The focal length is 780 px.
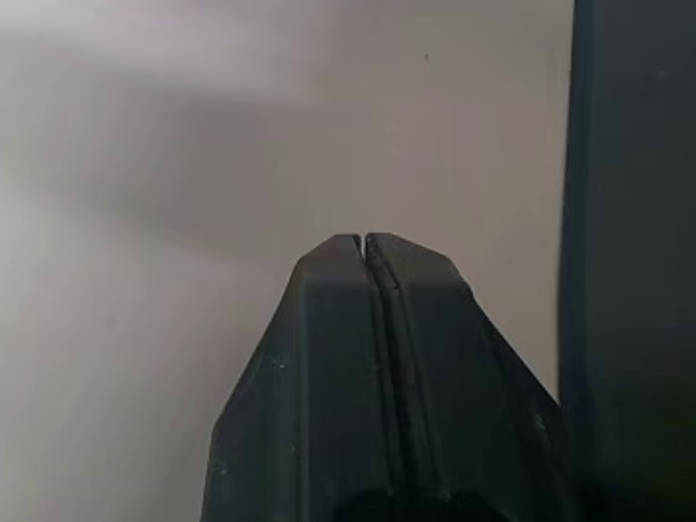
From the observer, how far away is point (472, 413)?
6.5cm

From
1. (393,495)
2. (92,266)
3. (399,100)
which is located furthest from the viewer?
(399,100)

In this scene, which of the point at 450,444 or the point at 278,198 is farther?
the point at 278,198

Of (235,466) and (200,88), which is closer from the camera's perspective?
(235,466)

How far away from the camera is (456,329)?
0.071 m

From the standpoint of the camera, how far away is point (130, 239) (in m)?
0.116

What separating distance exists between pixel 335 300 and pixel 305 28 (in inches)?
3.45

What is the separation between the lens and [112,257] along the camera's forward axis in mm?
114

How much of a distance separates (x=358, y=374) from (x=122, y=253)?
6.1cm

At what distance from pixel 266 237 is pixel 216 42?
0.045m

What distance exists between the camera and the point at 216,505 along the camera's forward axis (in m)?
0.061

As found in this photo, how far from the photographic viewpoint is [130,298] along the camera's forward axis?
0.111m

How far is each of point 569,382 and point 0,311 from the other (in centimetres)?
7.7

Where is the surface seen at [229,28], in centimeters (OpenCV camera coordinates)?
(-2.2, -4.4, 14.2)

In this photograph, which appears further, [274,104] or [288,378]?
[274,104]

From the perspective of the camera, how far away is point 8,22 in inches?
5.33

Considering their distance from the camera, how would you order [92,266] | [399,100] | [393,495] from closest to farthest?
[393,495], [92,266], [399,100]

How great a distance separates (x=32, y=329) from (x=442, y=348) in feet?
0.213

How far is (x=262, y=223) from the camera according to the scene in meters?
0.120

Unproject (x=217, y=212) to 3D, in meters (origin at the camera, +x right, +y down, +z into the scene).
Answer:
(-0.020, -0.008, 0.120)

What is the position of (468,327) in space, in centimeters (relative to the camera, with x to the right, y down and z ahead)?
(1.1, 0.6, 7.2)

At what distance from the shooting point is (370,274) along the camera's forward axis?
0.078m
